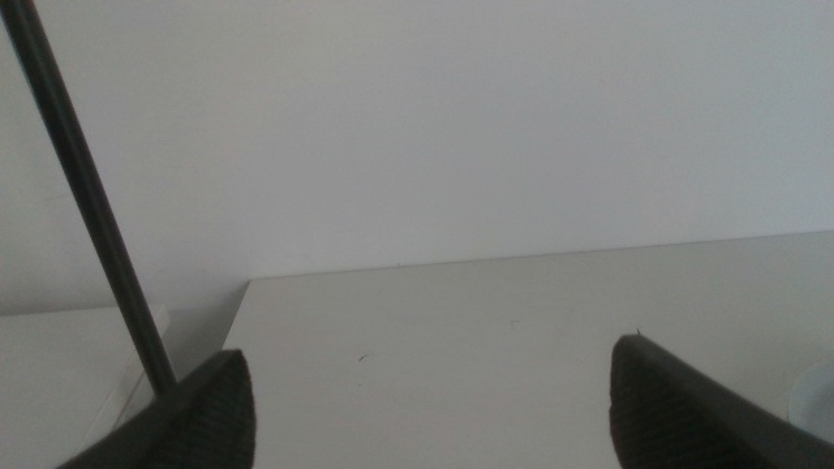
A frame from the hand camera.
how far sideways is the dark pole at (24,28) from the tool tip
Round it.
0.23 metres left, roughly.
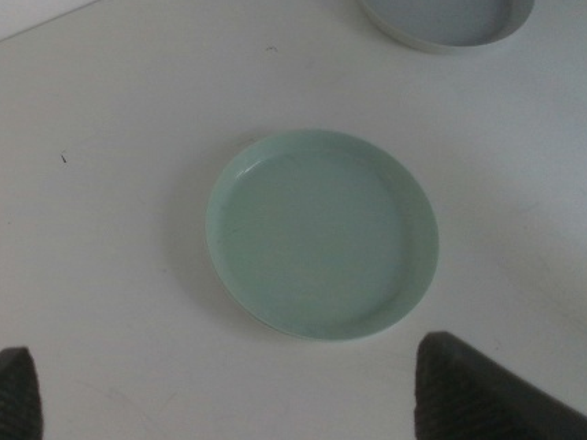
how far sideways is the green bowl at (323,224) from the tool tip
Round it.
0.09 metres right, roughly.
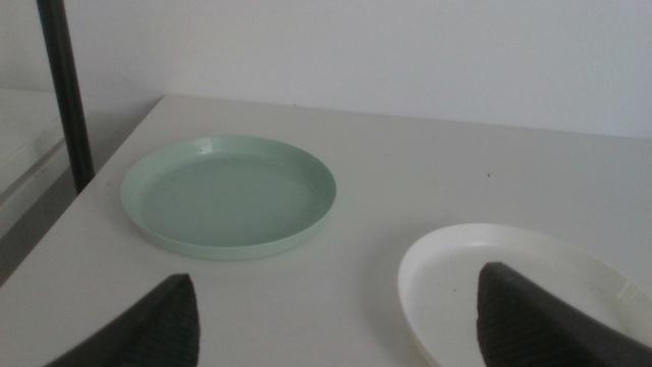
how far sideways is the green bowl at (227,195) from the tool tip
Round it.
0.10 metres left, roughly.
